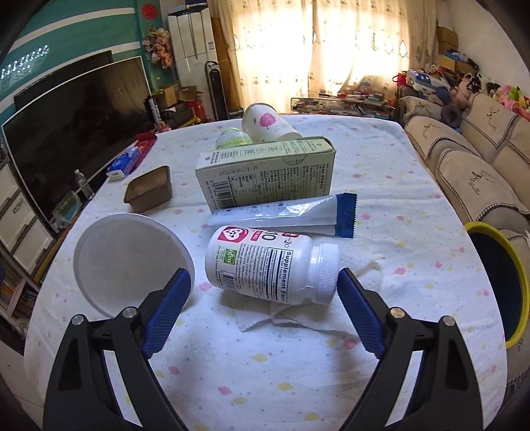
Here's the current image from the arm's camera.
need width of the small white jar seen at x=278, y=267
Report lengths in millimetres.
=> I'd say 42 millimetres.
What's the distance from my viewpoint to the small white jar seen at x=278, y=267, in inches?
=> 4.4 inches or so.
